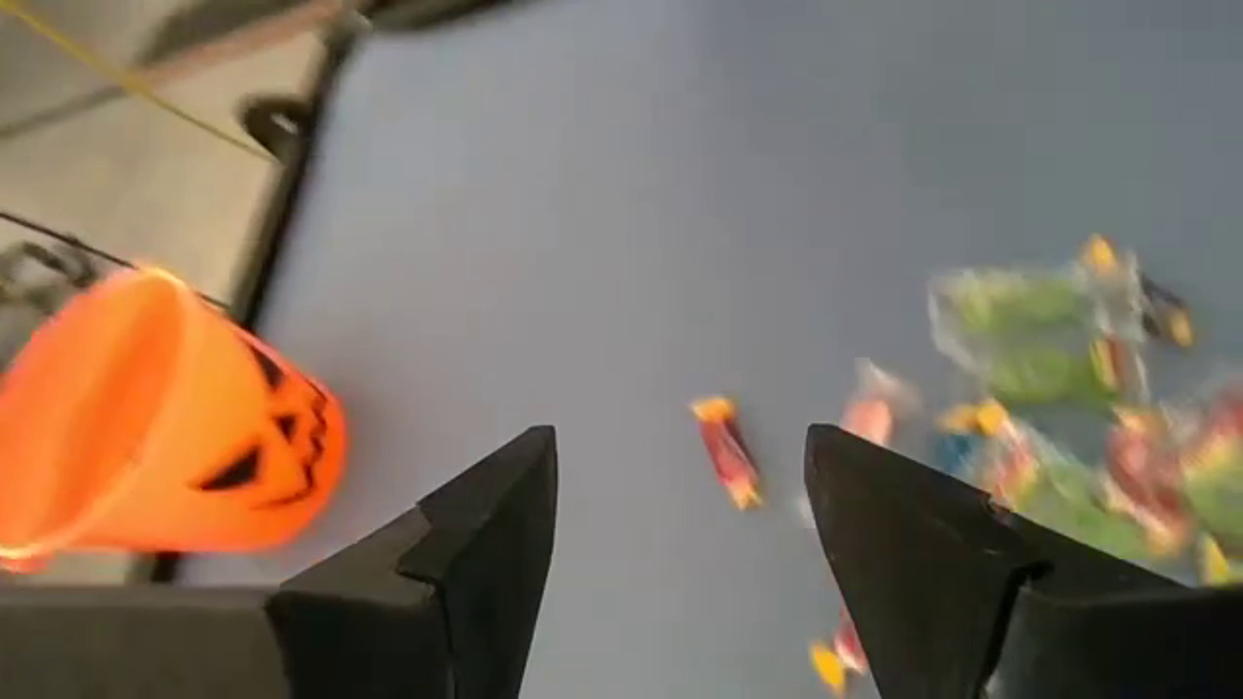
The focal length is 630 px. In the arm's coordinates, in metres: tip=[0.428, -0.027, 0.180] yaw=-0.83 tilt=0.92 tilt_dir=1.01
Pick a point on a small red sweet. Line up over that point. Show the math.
Small red sweet: pixel (729, 451)
Going straight down, the gripper lands at: (800, 610)
Offset right in the picture ~ -0.021 m
Offset up in the picture ~ 0.067 m
Picture right, in the arm's axes = (cos(yaw), sin(yaw)) = (cos(-0.83), sin(-0.83)) = (0.675, -0.738)
Picture up, in the arm's axes = (-sin(yaw), cos(yaw)) = (0.738, 0.675)
Move = offset right * picture right + offset up * picture up = -0.021 * (0.675, -0.738) + 0.067 * (0.738, 0.675) = (0.035, 0.061) m
Goal = tip + move = (0.428, -0.027) + (0.035, 0.061) = (0.463, 0.034) m
Length of the move = sqrt(0.035**2 + 0.061**2) = 0.070 m
Already lined up (within 0.02 m)? 0.070 >= 0.02, so no
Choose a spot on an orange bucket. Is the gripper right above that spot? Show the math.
Orange bucket: pixel (158, 437)
Going straight down, the gripper lands at: (800, 610)
Offset right in the picture ~ -0.251 m
Offset up in the picture ~ 0.066 m
Picture right, in the arm's axes = (cos(yaw), sin(yaw)) = (cos(-0.83), sin(-0.83)) = (0.675, -0.738)
Picture up, in the arm's axes = (-sin(yaw), cos(yaw)) = (0.738, 0.675)
Move = offset right * picture right + offset up * picture up = -0.251 * (0.675, -0.738) + 0.066 * (0.738, 0.675) = (-0.121, 0.230) m
Goal = tip + move = (0.428, -0.027) + (-0.121, 0.230) = (0.307, 0.203) m
Length of the move = sqrt((-0.121)**2 + 0.230**2) = 0.260 m
Lined up (within 0.02 m)? 0.260 >= 0.02, so no
